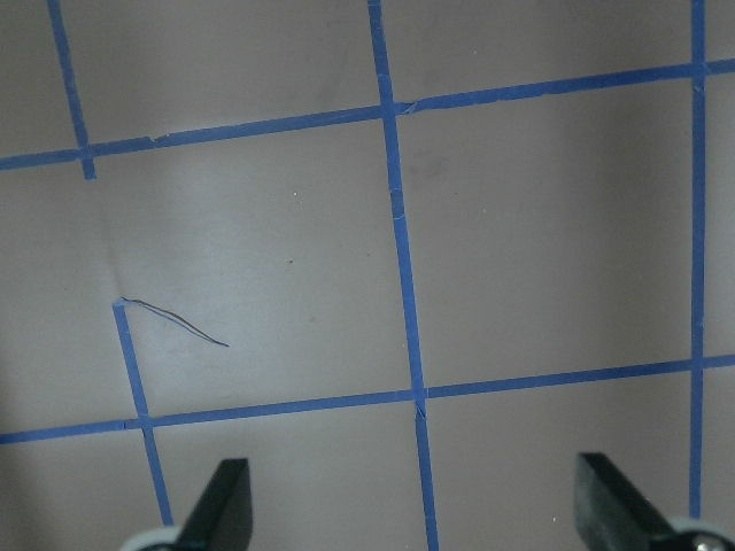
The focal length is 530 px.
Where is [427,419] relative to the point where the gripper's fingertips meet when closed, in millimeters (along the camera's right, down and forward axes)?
(40, 70, 313)

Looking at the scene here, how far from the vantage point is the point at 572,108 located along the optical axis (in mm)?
414

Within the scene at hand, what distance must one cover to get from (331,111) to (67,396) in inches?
13.50

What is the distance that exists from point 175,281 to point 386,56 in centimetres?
25.1

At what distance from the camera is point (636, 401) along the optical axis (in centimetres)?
46.5

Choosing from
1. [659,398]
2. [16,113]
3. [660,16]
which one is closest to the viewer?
[660,16]

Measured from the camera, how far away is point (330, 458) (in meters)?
0.484

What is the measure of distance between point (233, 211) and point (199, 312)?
0.093 m

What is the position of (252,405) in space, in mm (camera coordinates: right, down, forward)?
(-105, 116, 475)

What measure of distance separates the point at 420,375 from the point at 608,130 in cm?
25.0

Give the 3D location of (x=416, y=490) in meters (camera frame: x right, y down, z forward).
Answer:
(0.042, 0.197, 0.489)

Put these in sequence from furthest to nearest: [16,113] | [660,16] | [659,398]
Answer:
1. [659,398]
2. [16,113]
3. [660,16]

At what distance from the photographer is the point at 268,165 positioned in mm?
429

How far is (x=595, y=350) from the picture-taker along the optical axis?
45.6 cm

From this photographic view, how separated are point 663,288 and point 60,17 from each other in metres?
0.527

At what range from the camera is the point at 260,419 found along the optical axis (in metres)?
0.477

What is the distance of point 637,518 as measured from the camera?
11.2 cm

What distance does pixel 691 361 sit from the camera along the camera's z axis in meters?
0.455

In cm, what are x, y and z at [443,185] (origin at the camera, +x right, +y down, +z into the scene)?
(5.9, -7.2, 42.9)

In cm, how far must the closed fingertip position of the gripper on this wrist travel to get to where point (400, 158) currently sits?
30.5

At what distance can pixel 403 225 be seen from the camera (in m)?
0.437

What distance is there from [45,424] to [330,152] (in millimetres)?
357

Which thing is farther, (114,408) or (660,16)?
(114,408)

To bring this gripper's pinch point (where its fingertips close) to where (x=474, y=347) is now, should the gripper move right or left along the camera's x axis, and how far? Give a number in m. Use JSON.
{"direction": "right", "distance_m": 0.078}

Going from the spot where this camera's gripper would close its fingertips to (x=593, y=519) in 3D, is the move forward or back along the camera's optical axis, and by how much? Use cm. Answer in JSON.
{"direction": "back", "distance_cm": 2.7}

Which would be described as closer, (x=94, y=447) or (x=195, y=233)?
(x=195, y=233)

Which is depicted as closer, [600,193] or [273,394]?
[600,193]
